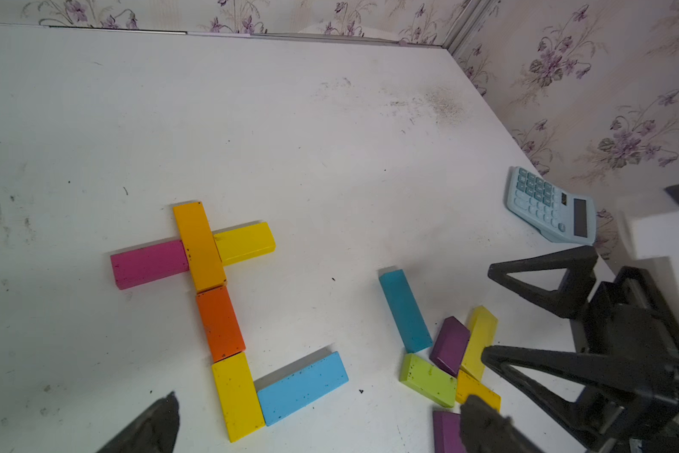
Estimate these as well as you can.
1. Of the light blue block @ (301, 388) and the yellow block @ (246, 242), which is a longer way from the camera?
The yellow block lies farther out.
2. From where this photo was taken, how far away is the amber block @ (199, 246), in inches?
11.4 in.
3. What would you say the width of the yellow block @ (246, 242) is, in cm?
It's about 3.4 cm across.
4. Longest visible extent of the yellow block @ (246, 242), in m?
0.059 m or so.
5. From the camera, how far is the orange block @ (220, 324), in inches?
I'd say 10.5 in.
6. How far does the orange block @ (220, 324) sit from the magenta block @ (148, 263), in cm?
Somewhere around 8.5 cm.
